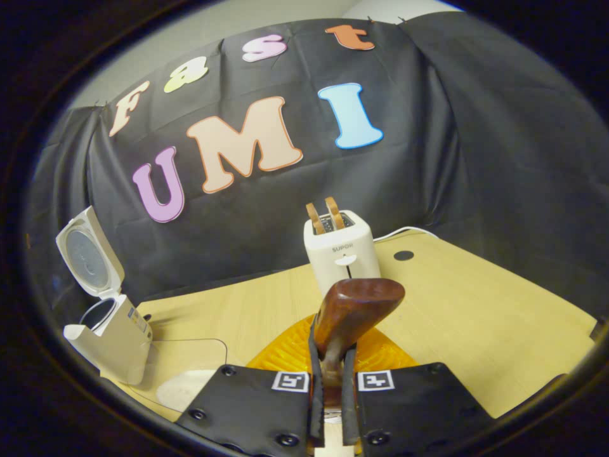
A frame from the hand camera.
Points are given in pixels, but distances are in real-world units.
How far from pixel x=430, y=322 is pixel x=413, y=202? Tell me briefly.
~46.6 cm
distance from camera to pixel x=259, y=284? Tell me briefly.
Looks like 54.5 cm.
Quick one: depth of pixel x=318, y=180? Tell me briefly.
61.3 cm, roughly.
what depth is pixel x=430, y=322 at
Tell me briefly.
Its depth is about 24.3 cm.
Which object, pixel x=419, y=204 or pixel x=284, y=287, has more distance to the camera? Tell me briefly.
Pixel x=419, y=204 is deeper.
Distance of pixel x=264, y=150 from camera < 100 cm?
yep
